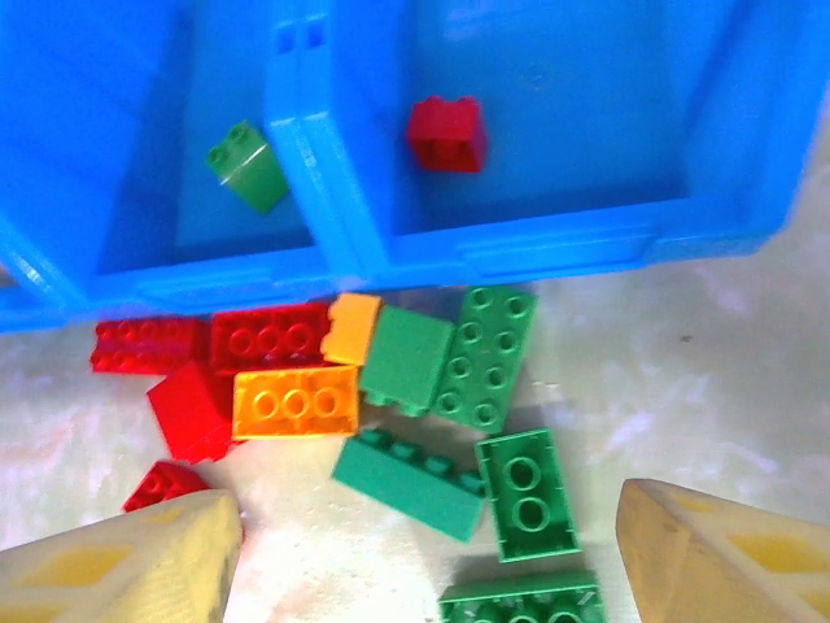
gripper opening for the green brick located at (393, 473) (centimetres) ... 2.6
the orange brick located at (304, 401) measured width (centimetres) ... 3.1
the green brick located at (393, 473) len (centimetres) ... 6.3
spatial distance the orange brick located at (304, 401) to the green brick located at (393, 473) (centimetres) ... 5.9
